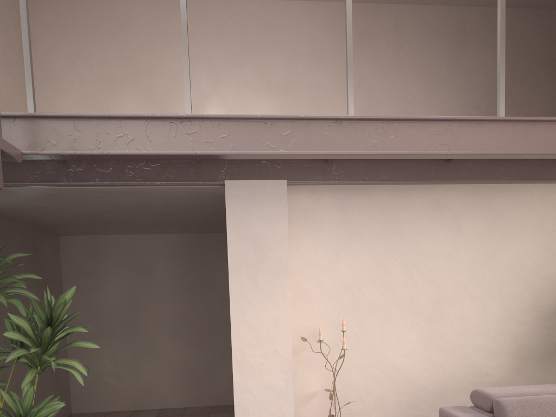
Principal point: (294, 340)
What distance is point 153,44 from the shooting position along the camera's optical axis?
4890 mm

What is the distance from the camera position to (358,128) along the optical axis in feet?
8.81

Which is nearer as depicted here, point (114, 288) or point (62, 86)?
point (62, 86)

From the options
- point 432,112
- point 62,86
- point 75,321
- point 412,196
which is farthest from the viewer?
point 75,321

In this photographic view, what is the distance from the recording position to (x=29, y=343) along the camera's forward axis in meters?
2.88

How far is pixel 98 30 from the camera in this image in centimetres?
482

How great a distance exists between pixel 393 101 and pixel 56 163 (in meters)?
3.56

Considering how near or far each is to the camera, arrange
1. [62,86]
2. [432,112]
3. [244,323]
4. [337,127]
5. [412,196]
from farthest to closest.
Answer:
[432,112]
[62,86]
[412,196]
[244,323]
[337,127]

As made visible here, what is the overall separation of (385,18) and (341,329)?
370 cm

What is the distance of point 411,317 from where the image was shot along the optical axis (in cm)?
354

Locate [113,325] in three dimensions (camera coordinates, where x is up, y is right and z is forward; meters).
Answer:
(0.17, -2.08, 5.65)

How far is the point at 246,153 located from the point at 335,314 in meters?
1.31

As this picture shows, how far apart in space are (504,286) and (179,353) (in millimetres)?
3645

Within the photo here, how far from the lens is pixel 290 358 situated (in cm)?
328

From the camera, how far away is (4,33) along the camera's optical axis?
172 inches

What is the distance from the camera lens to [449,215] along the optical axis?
351cm

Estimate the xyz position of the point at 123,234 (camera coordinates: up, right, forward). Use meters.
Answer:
(1.19, -1.94, 5.58)

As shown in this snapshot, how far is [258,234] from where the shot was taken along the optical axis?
3191 mm

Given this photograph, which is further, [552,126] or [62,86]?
[62,86]

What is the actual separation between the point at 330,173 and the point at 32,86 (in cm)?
181

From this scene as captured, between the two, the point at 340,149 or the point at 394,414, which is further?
the point at 394,414

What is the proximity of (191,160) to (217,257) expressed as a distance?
2.46 metres

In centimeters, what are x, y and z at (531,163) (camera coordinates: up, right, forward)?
(127, 169, 352)
